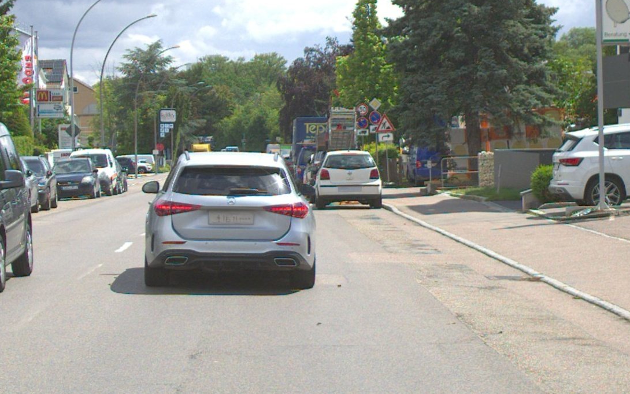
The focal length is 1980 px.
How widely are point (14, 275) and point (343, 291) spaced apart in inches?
136

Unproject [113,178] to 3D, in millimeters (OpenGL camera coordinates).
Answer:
(-6989, 636, -68591)

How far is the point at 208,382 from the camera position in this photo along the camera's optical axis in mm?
12895

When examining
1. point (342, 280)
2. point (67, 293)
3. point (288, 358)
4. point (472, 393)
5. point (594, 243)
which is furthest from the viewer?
point (594, 243)

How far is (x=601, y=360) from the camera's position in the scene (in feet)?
46.6

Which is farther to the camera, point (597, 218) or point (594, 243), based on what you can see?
point (597, 218)

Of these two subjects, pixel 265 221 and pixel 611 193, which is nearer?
pixel 265 221

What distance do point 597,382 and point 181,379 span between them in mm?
2710

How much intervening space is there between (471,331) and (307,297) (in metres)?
4.21

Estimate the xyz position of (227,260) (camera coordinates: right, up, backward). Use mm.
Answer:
(-872, -622, -19708)

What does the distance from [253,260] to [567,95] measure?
152 feet

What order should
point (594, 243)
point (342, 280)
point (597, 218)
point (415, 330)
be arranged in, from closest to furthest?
point (415, 330)
point (342, 280)
point (594, 243)
point (597, 218)

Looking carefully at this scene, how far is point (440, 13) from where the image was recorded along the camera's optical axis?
6507 centimetres

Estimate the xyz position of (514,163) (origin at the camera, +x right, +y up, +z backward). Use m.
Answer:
(6.06, 1.01, -60.34)

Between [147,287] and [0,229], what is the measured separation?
172 cm

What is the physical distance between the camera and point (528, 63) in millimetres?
63905

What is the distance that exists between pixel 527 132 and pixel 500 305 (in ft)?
159

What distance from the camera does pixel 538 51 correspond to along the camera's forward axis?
6473 centimetres

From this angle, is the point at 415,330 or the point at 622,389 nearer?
the point at 622,389

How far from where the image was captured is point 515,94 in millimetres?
63613

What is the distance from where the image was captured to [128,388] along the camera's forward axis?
12487mm

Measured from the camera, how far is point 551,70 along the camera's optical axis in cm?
6371

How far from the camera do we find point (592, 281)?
22.1 metres
